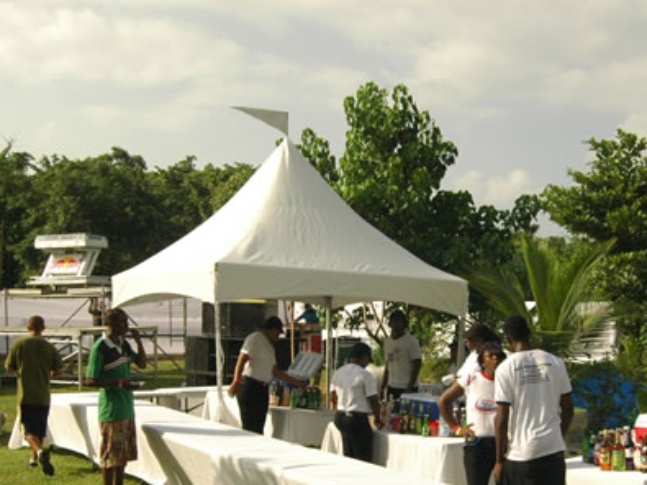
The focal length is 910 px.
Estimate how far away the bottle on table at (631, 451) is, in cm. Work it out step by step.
Opposite edges: (631, 426), (633, 469)
True size ≈ 28.5 cm
Apparent size = sqrt((633 - 631)^2 + (469 - 426)^2) = 43 px
Distance from the camera = focal length * true size / apparent size = 910 * 28.5 / 43 = 603.1 cm
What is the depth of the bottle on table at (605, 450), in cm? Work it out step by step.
Opposite edges: (607, 430), (604, 470)
True size ≈ 27.0 cm
Apparent size = sqrt((607 - 604)^2 + (470 - 430)^2) = 40 px
Distance from the camera = focal length * true size / apparent size = 910 * 27.0 / 40 = 614.2 cm
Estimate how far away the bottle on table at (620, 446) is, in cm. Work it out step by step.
Opposite edges: (620, 428), (618, 471)
True size ≈ 28.2 cm
Apparent size = sqrt((620 - 618)^2 + (471 - 428)^2) = 43 px
Distance from the camera = focal length * true size / apparent size = 910 * 28.2 / 43 = 596.8 cm
